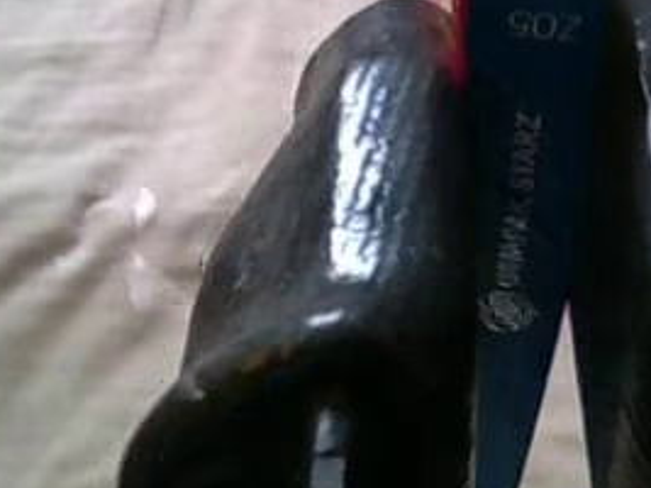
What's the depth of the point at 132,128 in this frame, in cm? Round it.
47

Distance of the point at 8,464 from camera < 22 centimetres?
no

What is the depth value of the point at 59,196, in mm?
452

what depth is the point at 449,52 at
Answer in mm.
72

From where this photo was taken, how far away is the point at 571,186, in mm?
78

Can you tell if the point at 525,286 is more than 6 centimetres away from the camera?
yes

